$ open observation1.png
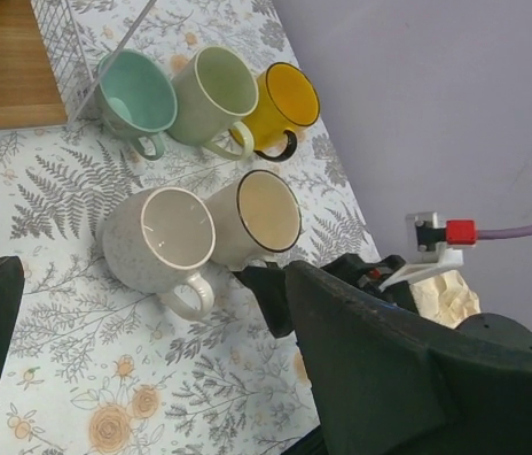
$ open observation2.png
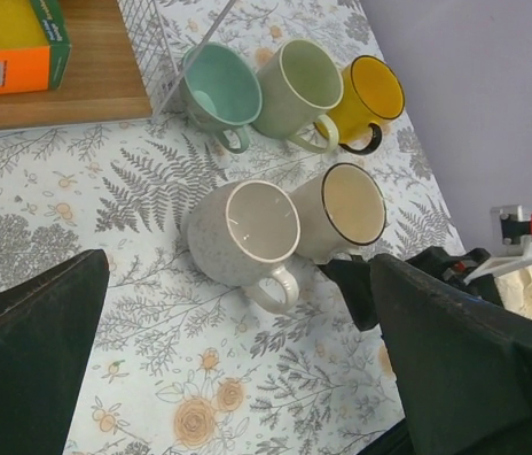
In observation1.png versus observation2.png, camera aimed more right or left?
right

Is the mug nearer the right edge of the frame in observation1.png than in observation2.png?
no

